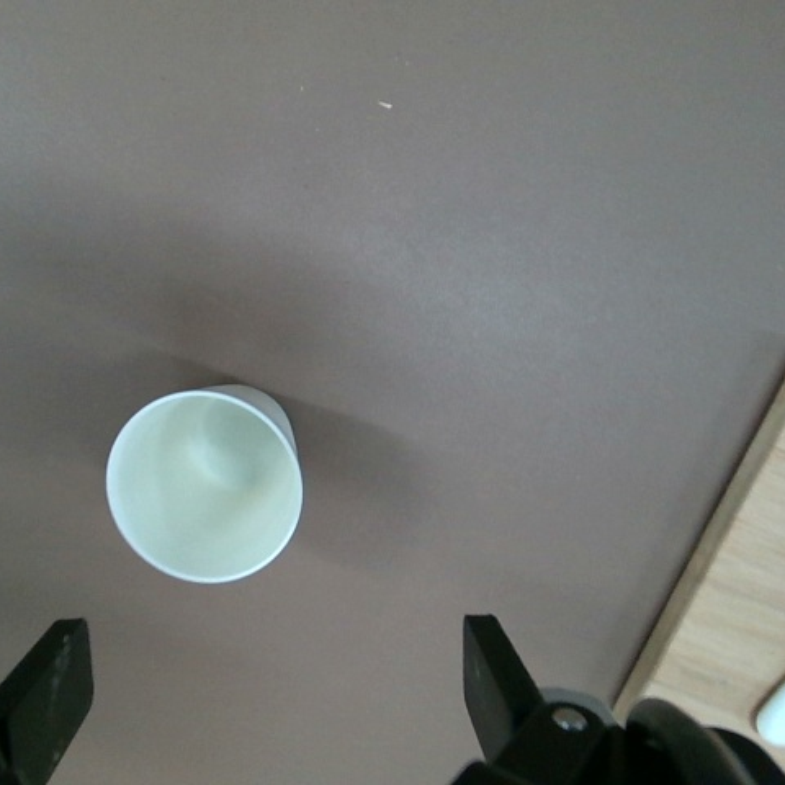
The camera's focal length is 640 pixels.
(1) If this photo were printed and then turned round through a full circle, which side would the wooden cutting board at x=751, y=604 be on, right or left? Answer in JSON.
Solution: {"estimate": "right"}
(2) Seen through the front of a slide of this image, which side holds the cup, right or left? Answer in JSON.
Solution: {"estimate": "left"}
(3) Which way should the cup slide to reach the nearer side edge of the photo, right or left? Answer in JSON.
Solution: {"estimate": "left"}
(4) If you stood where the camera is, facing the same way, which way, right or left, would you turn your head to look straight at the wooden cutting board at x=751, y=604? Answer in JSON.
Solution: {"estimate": "right"}
